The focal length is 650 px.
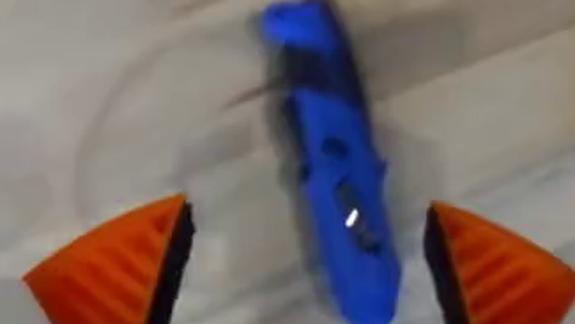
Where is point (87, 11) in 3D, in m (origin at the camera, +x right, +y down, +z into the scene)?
(-0.120, -0.090, 0.398)

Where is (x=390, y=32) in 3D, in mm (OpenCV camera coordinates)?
(67, -84, 429)

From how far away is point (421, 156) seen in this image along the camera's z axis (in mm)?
435

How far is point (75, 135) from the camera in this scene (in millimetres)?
398

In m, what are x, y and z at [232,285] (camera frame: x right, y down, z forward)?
(-0.036, 0.080, 0.415)

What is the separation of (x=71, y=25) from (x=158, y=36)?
51 millimetres

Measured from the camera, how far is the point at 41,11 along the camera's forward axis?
1.293ft

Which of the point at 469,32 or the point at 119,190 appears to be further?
the point at 469,32

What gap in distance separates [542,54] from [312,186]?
0.626 feet

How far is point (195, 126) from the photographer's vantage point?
0.41m

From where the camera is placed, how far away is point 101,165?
0.40 m

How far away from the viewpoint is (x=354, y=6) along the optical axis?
425 mm

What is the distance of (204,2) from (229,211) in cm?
13.1

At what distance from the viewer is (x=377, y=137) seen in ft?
1.41

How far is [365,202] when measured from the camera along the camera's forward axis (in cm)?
38.7

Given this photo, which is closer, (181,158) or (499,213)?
(181,158)

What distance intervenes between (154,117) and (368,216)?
0.14 metres

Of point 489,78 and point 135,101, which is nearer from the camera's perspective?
point 135,101

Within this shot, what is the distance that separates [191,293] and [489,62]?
25.0cm

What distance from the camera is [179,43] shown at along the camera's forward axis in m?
0.41

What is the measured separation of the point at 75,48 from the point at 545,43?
308 mm
